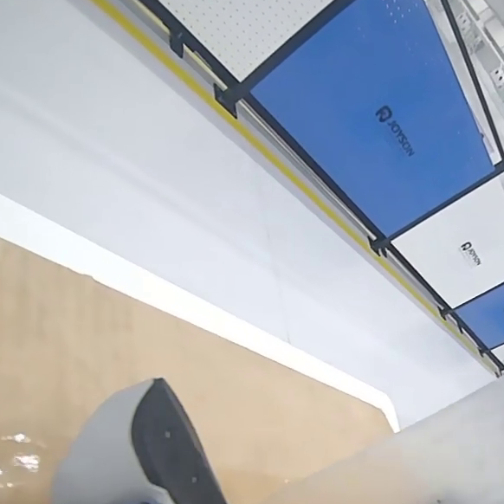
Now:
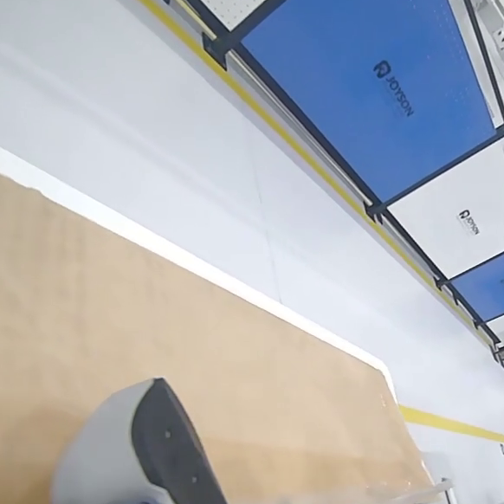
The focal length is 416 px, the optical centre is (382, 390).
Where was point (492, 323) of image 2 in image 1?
[497, 350]
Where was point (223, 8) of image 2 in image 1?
[234, 61]
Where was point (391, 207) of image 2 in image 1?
[395, 241]
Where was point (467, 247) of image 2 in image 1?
[470, 277]
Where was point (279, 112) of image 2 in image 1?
[286, 155]
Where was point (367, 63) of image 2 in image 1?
[370, 108]
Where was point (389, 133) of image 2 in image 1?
[391, 172]
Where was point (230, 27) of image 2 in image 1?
[240, 78]
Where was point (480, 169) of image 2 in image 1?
[479, 203]
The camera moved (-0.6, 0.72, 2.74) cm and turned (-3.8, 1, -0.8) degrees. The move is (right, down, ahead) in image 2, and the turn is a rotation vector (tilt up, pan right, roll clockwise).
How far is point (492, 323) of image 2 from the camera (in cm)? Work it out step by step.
In image 1: (497, 350)
Lens distortion: small
With the camera's turn undone = (497, 350) rotated by (3.8, -1, 0.8) degrees = (491, 324)
Shift in x = 491 - 492 = -1 px, too small to triangulate
Estimated depth: about 523.1 cm
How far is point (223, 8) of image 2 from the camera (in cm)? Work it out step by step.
In image 1: (234, 61)
Lens distortion: too large to triangulate
Estimated depth: about 173.0 cm
